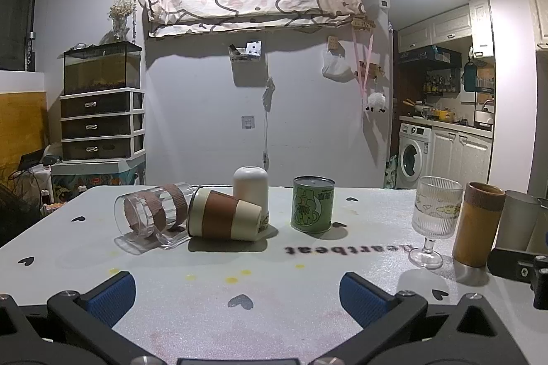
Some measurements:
Question: Quick check: width of the green tin, in inches?
Answer: 2.8

Question: Before I go further, how long is the green tin, in inches?
Answer: 3.9

Question: Please report the distance between the lens and the white table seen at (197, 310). Measure in inches.
Answer: 12.5

Question: Between the white cup seen at (251, 188) and the green tin seen at (313, 205), what's the distance, in inches?
Answer: 4.2

Question: Estimate depth: the brown sleeve. Measure in inches.
Answer: 17.8

